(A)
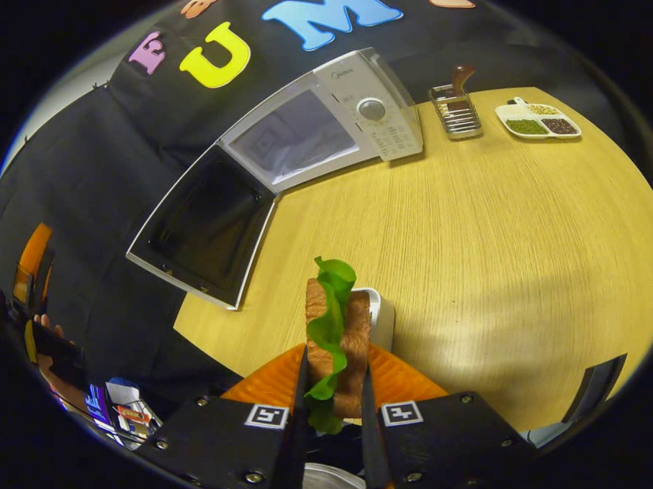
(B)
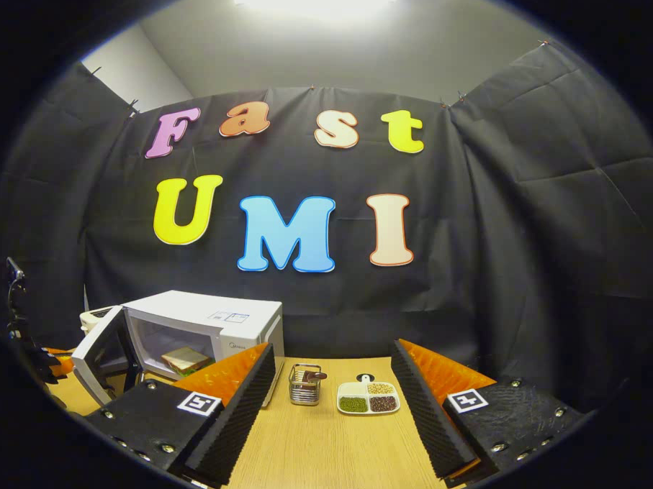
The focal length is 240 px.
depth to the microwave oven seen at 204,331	16.1 inches
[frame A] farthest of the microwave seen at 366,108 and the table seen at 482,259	the microwave
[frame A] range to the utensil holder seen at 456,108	11.0 inches
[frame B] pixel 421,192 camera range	32.4 inches
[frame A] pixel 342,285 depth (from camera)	5.0 inches
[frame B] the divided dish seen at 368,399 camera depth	16.9 inches
